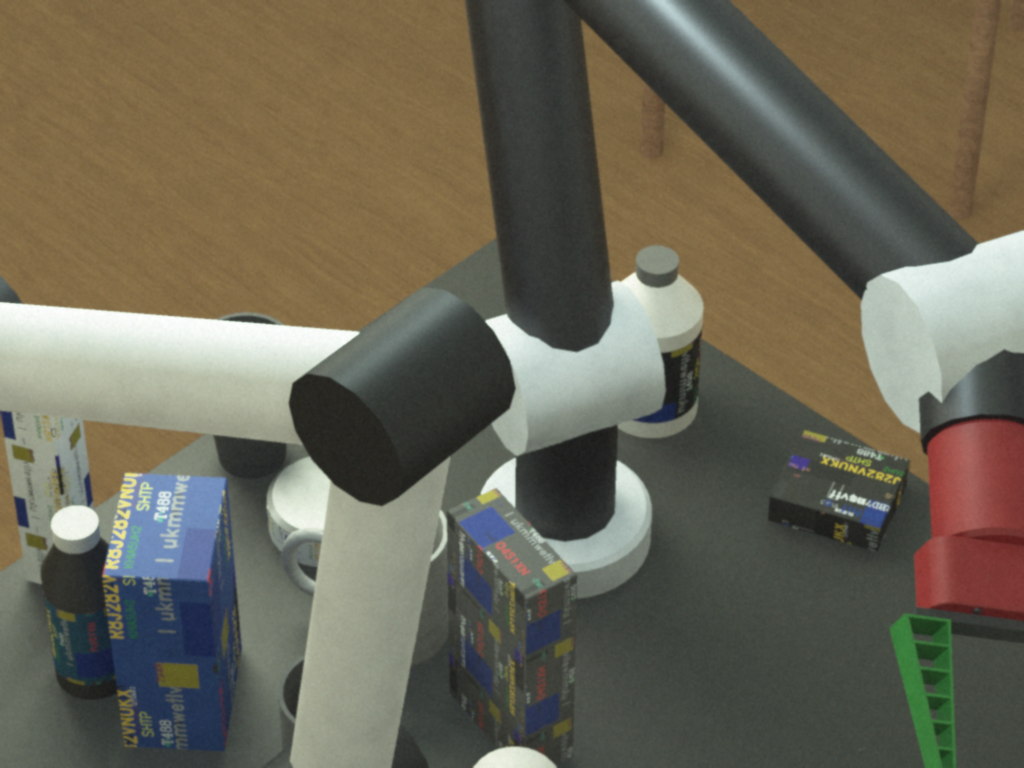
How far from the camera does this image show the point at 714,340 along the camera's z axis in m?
3.533

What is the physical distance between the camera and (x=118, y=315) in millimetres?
1613

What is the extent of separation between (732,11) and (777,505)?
475 millimetres

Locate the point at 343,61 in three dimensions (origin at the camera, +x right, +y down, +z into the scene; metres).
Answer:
(-0.211, -0.404, 3.901)

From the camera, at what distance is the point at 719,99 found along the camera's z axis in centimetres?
178.7

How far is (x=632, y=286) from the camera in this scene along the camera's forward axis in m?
2.185

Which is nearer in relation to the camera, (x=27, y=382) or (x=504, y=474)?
(x=27, y=382)

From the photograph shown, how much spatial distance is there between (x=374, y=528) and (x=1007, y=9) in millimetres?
2601

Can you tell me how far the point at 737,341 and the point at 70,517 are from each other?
163.7 centimetres

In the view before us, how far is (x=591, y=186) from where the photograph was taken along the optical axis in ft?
6.493

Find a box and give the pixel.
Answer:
(173, 611)

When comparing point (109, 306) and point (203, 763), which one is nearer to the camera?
point (203, 763)

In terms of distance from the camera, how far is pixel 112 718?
205.8cm

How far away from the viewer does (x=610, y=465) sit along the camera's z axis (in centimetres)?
209.9

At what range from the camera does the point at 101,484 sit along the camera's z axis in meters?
3.367

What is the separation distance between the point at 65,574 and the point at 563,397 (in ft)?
1.115

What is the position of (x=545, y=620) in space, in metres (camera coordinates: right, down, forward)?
(0.021, 0.146, 1.923)

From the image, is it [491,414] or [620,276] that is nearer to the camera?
[491,414]
